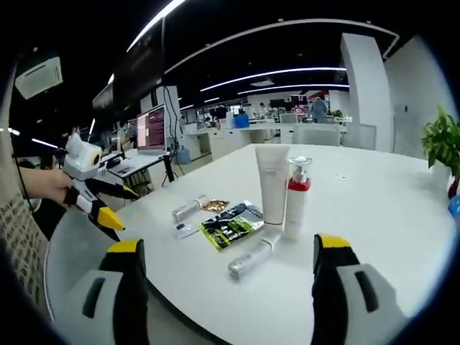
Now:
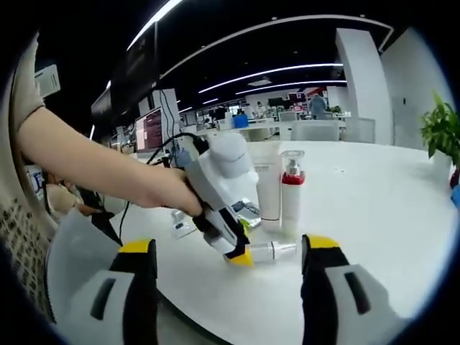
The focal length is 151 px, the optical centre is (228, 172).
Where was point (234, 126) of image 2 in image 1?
[235, 126]
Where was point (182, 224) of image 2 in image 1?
[183, 225]
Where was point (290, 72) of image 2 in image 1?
[293, 74]
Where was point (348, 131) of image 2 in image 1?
[348, 136]
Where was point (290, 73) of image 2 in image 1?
[293, 75]
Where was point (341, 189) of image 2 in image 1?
[342, 195]
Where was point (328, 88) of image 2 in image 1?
[330, 91]
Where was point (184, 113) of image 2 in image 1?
[185, 111]
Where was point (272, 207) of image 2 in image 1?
[275, 211]
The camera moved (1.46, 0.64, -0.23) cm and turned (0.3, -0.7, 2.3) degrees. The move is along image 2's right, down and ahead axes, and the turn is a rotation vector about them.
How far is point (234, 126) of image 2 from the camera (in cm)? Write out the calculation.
Match in image 1: (235, 126)
Lens distortion: small
Without the rotation = (235, 126) rotated by (-0.3, 0.7, -2.3) degrees = (235, 127)
Parallax in x = 235 - 234 = 1 px, too small to triangulate
Depth by eye ≈ 303.3 cm
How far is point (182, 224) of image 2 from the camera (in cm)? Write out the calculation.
Match in image 1: (183, 225)
Lens distortion: too large to triangulate
Depth by eye ≈ 37.0 cm
